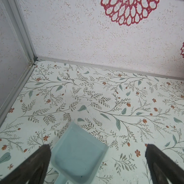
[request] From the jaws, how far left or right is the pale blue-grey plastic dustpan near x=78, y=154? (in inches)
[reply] left 1.9 in
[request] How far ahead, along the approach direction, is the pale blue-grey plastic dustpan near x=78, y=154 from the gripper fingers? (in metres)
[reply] roughly 0.111 m
